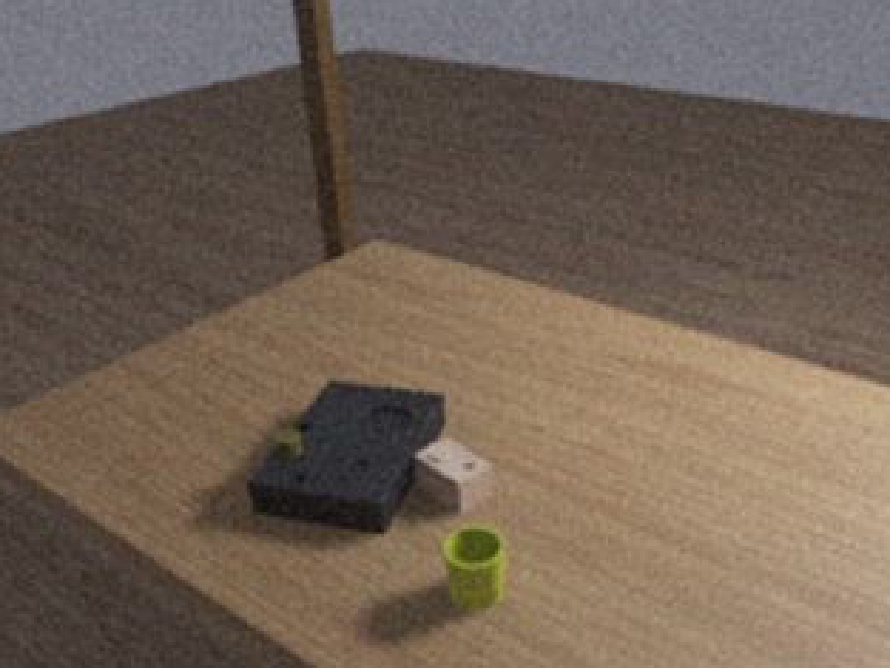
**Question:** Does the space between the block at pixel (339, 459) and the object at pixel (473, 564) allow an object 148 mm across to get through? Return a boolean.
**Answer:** false

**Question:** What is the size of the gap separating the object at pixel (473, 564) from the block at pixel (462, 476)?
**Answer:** approx. 78 mm

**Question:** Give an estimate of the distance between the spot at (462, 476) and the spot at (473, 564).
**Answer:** approx. 98 mm

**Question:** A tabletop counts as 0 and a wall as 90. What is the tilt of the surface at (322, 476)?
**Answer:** approx. 1°

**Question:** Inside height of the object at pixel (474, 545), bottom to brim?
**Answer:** approx. 50 mm

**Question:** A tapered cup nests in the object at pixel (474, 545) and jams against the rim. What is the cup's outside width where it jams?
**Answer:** approx. 45 mm

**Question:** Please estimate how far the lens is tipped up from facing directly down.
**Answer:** approx. 62°

